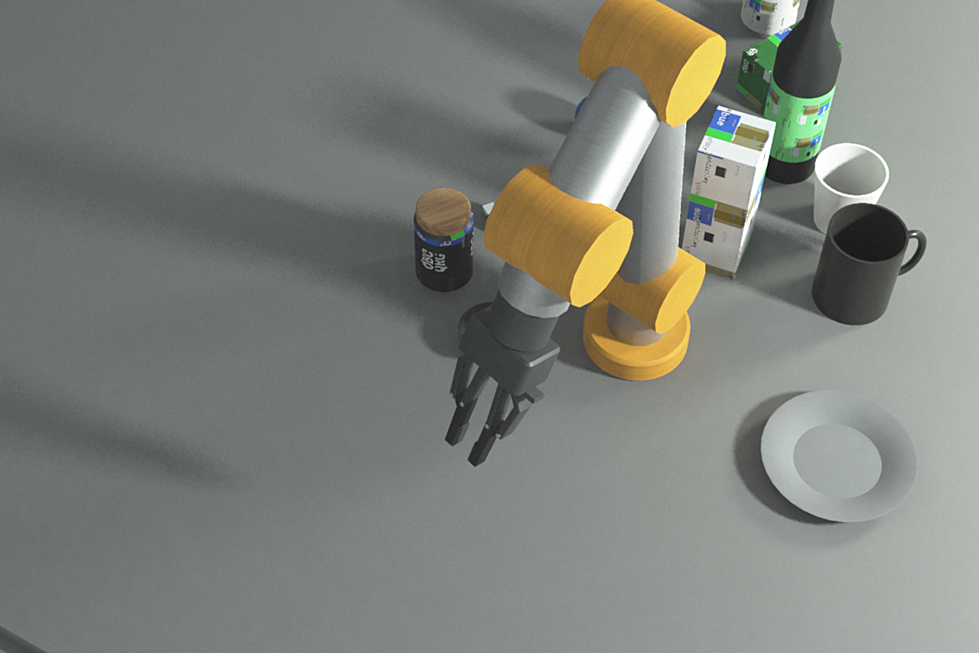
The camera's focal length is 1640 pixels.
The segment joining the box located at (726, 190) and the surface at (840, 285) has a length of 0.6 feet.
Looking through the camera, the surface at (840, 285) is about 6.2 feet away.
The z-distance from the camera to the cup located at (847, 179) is 6.6 feet.
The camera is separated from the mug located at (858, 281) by 6.1 feet.
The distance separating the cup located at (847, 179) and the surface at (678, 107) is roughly 1.9 feet.
